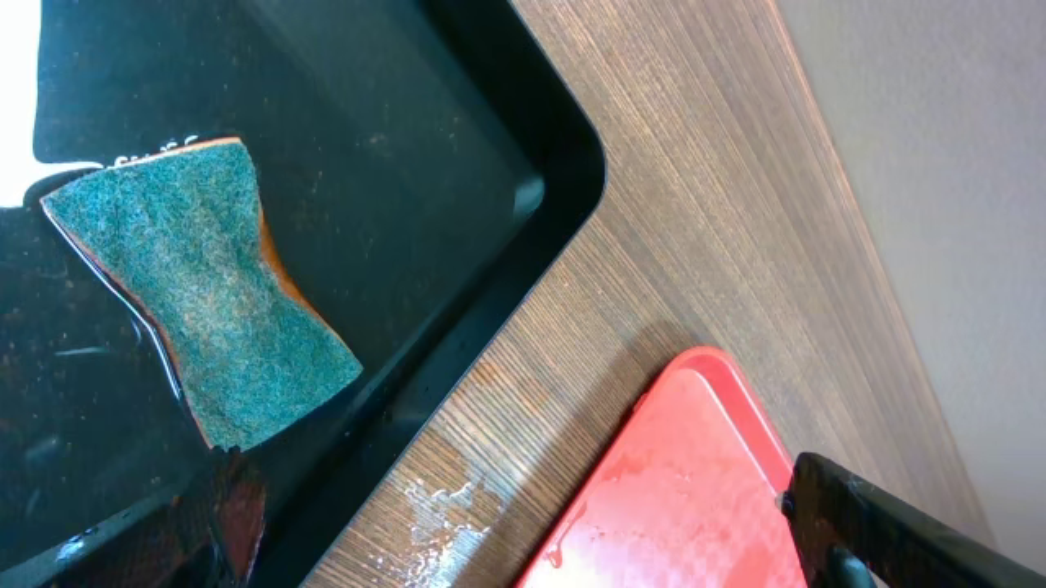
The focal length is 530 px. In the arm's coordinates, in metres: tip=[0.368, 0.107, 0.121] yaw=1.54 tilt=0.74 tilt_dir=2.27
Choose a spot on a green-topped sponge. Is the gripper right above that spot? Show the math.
Green-topped sponge: pixel (157, 214)
Where the gripper would land: (350, 395)
Gap right in the picture ≈ -0.056 m
Gap up in the picture ≈ 0.055 m
Picture right, in the arm's axes = (cos(yaw), sin(yaw)) = (cos(1.54), sin(1.54)) = (0.031, 1.000)
Picture up, in the arm's axes = (-sin(yaw), cos(yaw)) = (-1.000, 0.031)
Move = gap right × picture right + gap up × picture up = -0.056 × (0.031, 1.000) + 0.055 × (-1.000, 0.031) = (-0.057, -0.054) m
Target = tip + move = (0.368, 0.107) + (-0.057, -0.054) = (0.311, 0.053) m
Distance to move = √((-0.057)² + (-0.054)²) = 0.079 m
Lined up (within 0.02 m)? 0.079 ≥ 0.02, so no
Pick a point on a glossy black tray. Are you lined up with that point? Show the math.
Glossy black tray: pixel (397, 105)
Where the gripper would land: (350, 395)
Gap right in the picture ≈ 0.025 m
Gap up in the picture ≈ 0.112 m
Picture right, in the arm's axes = (cos(yaw), sin(yaw)) = (cos(1.54), sin(1.54)) = (0.031, 1.000)
Picture up, in the arm's axes = (-sin(yaw), cos(yaw)) = (-1.000, 0.031)
Move = gap right × picture right + gap up × picture up = 0.025 × (0.031, 1.000) + 0.112 × (-1.000, 0.031) = (-0.111, 0.028) m
Target = tip + move = (0.368, 0.107) + (-0.111, 0.028) = (0.257, 0.135) m
Distance to move = √((-0.111)² + 0.028²) = 0.114 m
Lined up (within 0.02 m)? 0.114 ≥ 0.02, so no
